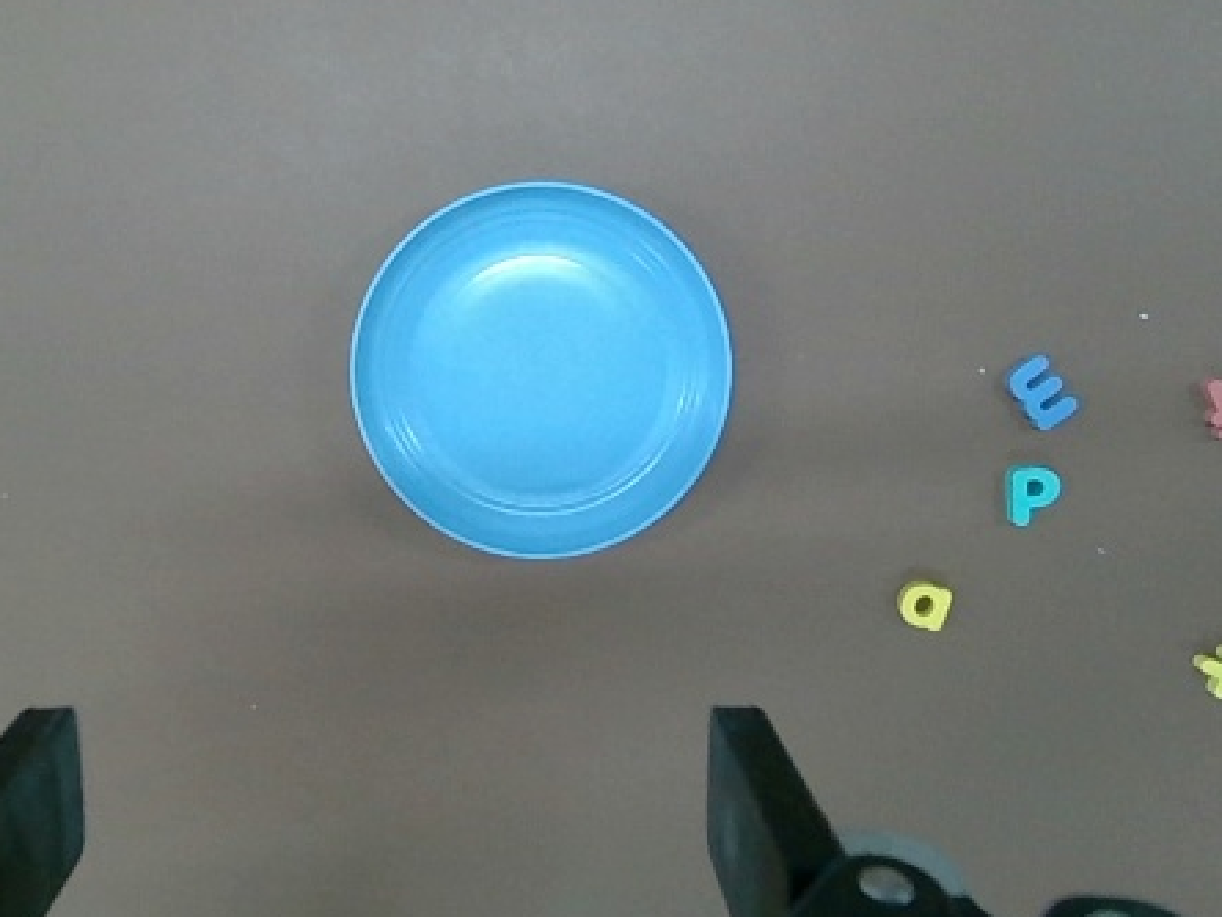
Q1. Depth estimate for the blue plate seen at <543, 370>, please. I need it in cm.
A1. 57.2 centimetres

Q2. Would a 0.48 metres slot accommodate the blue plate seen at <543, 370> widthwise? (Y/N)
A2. Y

